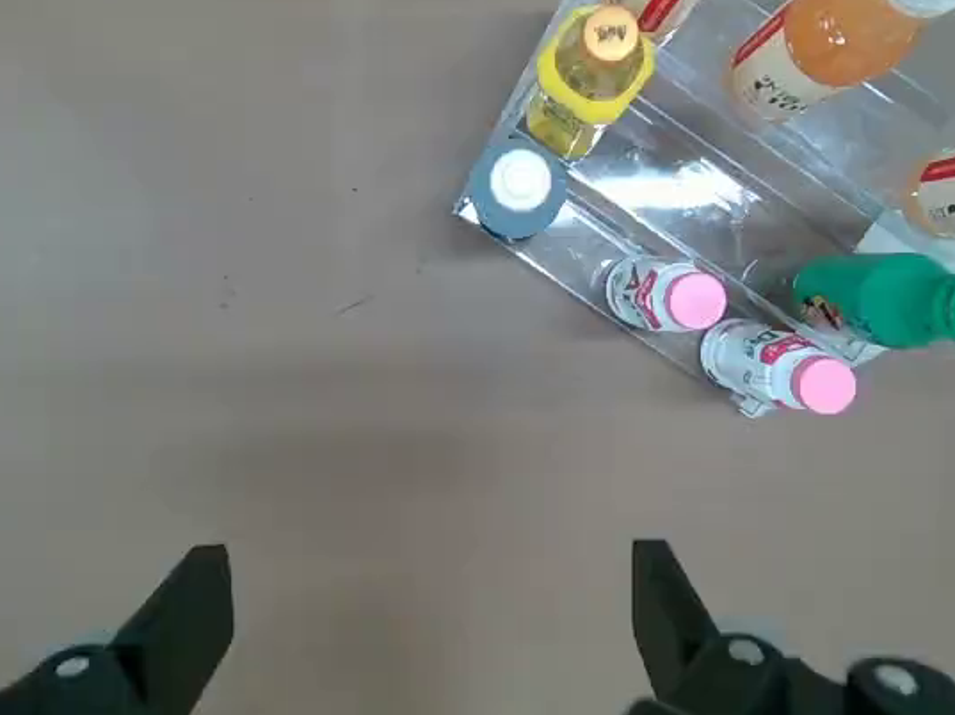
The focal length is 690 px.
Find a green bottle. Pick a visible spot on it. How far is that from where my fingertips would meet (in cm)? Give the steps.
Where the fingertips would meet: pixel (437, 546), depth: about 15.6 cm
Green bottle: pixel (897, 301), depth: about 43.6 cm
Ahead = object depth - fingertip depth = 43.6 - 15.6 = 28.0 cm
Right of the fingertips: about 27.7 cm
Down from the fingertips: about -5.7 cm
Straight-line distance = sqrt(ahead^2 + right^2 + down^2) = sqrt(28.0^2 + 27.7^2 + (-5.7)^2) = 39.8 cm
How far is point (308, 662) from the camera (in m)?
0.703
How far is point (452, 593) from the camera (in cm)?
69.4
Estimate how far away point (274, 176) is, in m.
0.672
